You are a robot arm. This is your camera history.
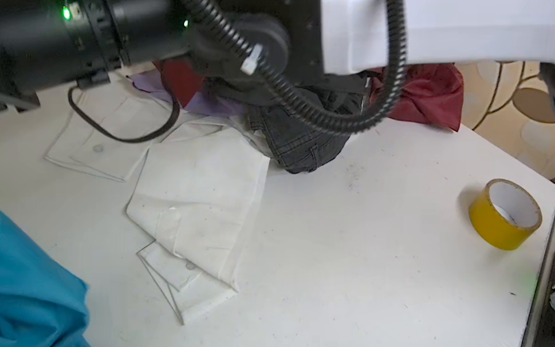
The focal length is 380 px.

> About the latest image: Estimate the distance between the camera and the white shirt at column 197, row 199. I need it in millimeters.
~499mm
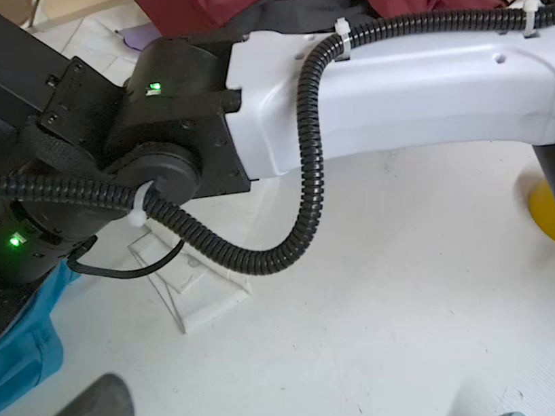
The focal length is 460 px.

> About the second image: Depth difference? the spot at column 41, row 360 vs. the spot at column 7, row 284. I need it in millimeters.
~99mm
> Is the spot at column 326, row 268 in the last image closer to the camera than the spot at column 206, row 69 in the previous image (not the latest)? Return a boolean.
false
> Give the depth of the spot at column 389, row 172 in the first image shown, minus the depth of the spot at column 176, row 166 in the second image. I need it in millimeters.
383mm
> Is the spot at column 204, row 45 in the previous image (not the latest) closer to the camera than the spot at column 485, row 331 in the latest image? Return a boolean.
true
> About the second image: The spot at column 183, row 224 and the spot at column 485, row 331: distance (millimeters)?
~362mm
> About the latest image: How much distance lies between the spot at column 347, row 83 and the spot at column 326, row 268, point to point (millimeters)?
~284mm
